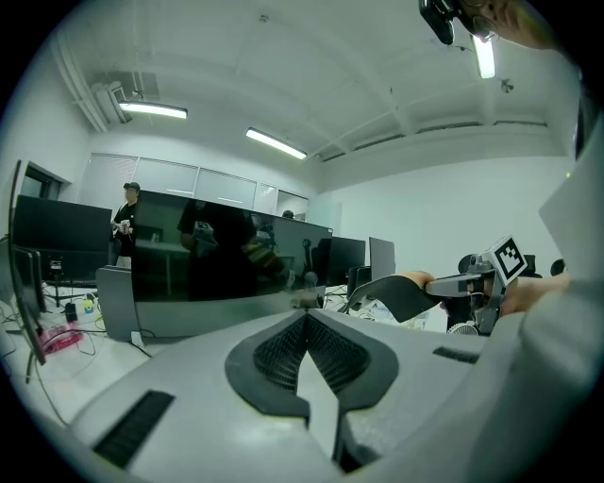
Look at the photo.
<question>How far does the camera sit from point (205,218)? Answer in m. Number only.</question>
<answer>0.30</answer>
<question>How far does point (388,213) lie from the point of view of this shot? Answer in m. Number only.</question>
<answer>2.46</answer>
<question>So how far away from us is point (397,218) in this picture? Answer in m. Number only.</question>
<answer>2.32</answer>
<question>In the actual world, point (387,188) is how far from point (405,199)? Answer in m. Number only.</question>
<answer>0.44</answer>
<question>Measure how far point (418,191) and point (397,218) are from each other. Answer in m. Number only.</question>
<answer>0.63</answer>
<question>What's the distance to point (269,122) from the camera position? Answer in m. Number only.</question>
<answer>2.56</answer>
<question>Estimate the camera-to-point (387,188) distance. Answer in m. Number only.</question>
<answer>2.50</answer>
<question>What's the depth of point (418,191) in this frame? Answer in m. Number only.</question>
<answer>2.05</answer>
